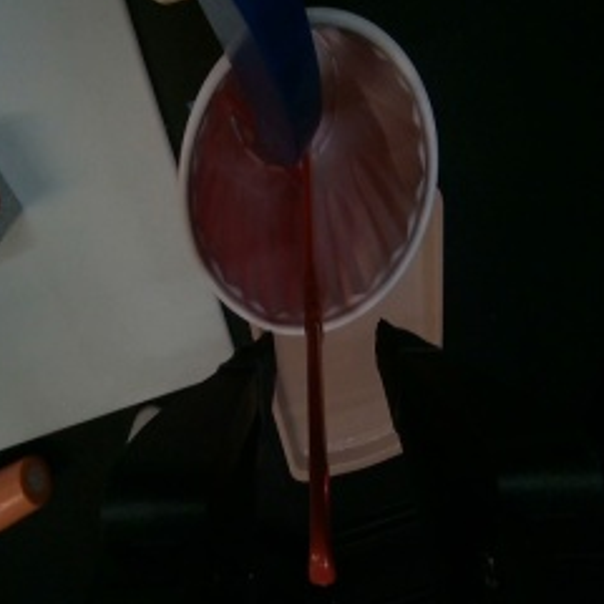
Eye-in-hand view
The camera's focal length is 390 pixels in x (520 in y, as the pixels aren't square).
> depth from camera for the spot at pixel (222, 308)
Close to 28.2 cm.
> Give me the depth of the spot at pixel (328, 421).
Approximately 35.7 cm.
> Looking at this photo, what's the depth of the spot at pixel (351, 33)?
About 13.3 cm.
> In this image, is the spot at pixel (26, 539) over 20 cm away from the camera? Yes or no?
Yes
